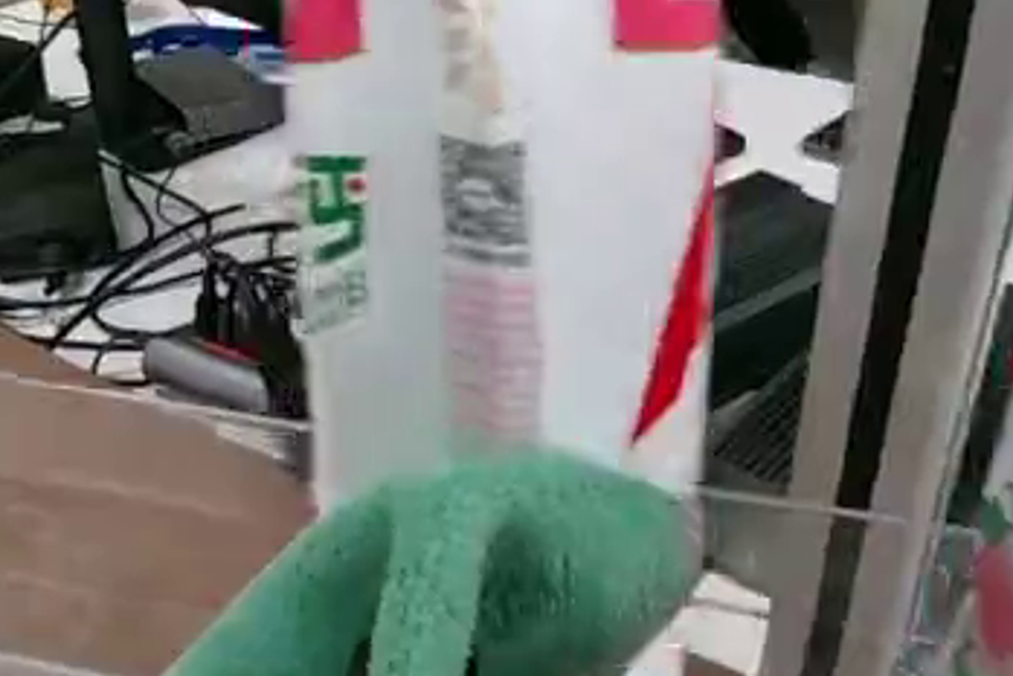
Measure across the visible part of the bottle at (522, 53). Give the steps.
Actual size: about 5.1 cm
Edge pixels: (291, 53), (715, 53)
Size in pixels = 715 - 291 = 424 px
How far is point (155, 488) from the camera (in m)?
0.272
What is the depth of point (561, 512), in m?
0.149
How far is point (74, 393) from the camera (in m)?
0.262
